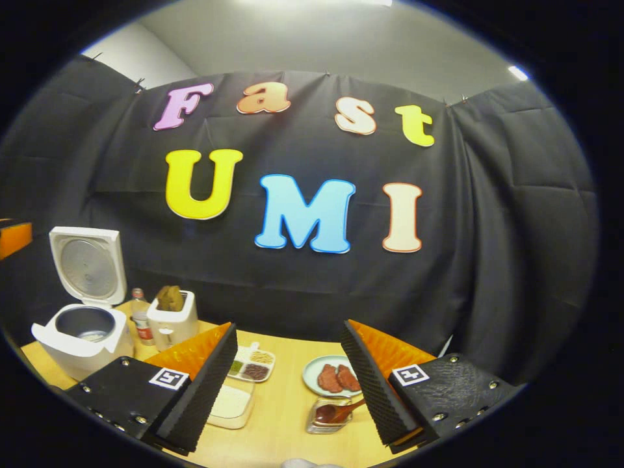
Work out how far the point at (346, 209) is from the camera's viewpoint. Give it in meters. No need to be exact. Roughly 0.77 m from the viewpoint.
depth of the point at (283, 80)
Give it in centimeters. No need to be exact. I'd estimate 74 cm.
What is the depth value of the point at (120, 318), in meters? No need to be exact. The depth is 0.32 m.
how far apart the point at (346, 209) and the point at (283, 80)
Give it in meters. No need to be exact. I'd say 0.76 m.
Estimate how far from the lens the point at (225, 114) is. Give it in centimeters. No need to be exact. About 72 cm from the camera.
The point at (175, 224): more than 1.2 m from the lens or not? no
